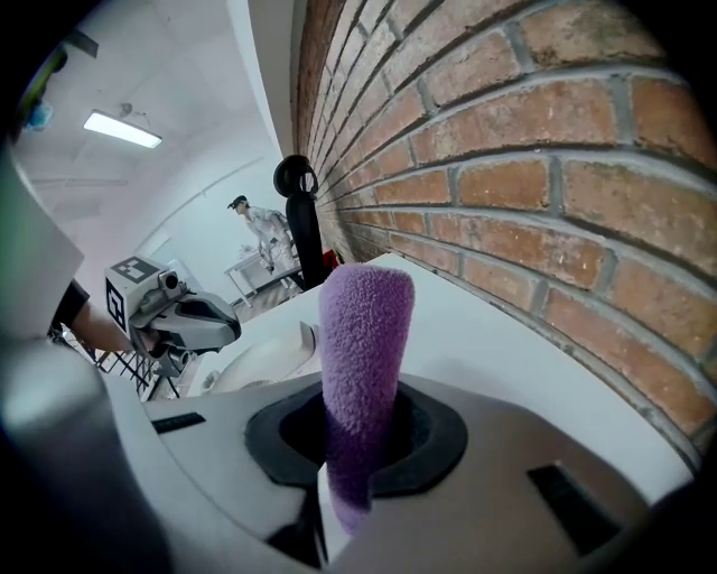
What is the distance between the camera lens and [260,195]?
2346mm

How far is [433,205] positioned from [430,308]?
159mm

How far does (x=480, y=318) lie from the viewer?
19.5cm

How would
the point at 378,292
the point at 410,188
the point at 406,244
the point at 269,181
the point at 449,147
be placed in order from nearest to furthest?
the point at 378,292 < the point at 449,147 < the point at 410,188 < the point at 406,244 < the point at 269,181

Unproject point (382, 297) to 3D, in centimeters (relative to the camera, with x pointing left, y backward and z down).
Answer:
(-0.9, -6.8, 0.5)

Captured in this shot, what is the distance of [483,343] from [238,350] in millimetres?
454

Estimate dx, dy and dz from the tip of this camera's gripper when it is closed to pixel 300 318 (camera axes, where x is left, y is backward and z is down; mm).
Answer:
(120, -237, 18)

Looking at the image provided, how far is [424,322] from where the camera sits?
0.756 ft

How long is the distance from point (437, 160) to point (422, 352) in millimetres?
247

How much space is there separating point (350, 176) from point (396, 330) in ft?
1.79

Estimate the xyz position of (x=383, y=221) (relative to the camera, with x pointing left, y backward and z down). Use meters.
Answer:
(-0.059, -0.426, -0.168)

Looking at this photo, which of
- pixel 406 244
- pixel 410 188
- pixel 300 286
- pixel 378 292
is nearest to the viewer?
pixel 378 292

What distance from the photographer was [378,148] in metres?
0.28

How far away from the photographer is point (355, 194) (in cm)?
50.9

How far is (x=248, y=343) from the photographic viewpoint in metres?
0.33

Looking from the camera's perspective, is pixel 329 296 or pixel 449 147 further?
pixel 449 147

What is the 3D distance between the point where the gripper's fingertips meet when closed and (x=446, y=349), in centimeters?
13.6

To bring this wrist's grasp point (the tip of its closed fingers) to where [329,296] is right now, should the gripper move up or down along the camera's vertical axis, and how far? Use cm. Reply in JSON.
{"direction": "up", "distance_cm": 4.8}

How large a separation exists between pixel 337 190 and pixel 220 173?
9.520ft

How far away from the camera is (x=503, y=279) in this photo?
174mm

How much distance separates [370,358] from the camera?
6.4cm

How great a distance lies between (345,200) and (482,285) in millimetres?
600

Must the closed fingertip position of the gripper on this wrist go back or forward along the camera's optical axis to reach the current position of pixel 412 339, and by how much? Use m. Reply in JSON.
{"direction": "forward", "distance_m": 0.108}

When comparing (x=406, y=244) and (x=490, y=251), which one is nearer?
(x=490, y=251)

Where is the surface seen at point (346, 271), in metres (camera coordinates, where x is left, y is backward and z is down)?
(0.006, -0.075, -0.006)

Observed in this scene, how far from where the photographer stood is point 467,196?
0.561ft

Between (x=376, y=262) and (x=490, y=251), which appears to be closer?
(x=490, y=251)
